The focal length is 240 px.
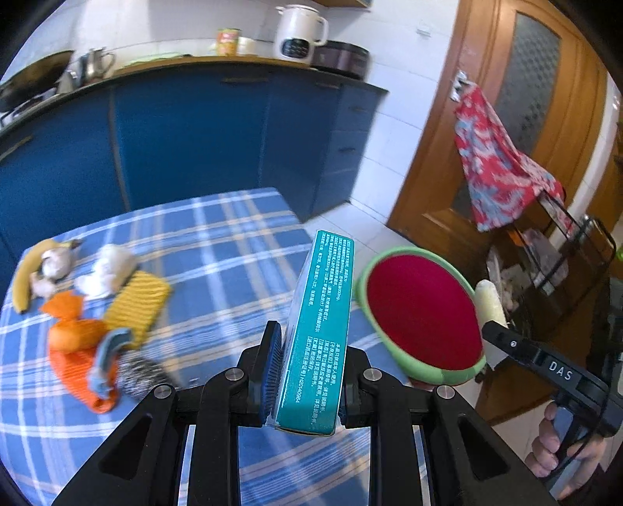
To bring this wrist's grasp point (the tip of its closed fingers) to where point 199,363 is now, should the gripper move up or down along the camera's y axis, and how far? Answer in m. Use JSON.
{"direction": "down", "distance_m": 0.056}

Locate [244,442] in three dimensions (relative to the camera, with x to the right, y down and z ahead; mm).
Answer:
(-50, 145, 153)

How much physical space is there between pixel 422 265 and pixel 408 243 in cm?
102.8

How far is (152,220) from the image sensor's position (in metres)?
0.32

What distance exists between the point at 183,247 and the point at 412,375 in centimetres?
32.7

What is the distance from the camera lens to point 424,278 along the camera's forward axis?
41.8 centimetres

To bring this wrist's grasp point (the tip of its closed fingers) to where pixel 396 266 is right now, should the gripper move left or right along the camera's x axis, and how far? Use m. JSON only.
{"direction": "right", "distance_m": 0.160}

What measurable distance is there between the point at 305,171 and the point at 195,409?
104.5 centimetres

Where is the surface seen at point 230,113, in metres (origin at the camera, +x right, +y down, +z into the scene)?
(-0.216, -0.435, 0.562)

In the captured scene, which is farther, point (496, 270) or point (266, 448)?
point (496, 270)

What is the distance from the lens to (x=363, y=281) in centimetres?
33.5

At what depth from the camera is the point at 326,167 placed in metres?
1.11

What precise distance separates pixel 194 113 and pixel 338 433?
699 mm

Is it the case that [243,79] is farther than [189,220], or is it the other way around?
[243,79]

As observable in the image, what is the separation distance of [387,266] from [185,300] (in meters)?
0.31

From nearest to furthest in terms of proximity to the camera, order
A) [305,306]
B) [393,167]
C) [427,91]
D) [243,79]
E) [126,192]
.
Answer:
[305,306]
[126,192]
[243,79]
[427,91]
[393,167]

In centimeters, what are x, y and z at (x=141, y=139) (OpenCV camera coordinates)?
(-39.6, -30.4, 41.6)

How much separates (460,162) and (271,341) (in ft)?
4.14

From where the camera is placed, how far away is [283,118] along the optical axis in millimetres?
718

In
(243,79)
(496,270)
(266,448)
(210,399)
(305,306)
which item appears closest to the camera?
(210,399)

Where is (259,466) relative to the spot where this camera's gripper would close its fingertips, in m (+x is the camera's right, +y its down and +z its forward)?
(-0.037, 0.126, 0.009)

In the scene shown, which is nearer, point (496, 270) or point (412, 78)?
point (496, 270)

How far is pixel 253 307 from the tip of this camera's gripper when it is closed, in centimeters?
13.1

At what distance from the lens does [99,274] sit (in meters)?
0.19

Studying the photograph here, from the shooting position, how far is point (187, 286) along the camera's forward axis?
25.0cm

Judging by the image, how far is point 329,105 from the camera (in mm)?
830

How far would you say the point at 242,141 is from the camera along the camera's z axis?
664 mm
